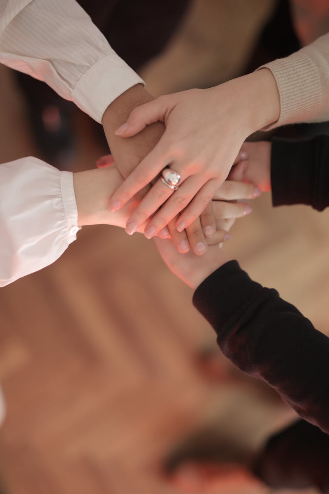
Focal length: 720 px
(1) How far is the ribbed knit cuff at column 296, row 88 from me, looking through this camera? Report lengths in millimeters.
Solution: Approx. 765 millimeters.
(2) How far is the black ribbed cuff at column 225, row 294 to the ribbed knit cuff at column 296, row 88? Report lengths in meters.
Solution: Approx. 0.232 meters.
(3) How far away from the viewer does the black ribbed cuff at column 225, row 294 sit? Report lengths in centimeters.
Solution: Approx. 76.6 centimeters.
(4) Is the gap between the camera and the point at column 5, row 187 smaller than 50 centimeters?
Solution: No.
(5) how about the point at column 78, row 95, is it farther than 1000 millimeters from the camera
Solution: No.
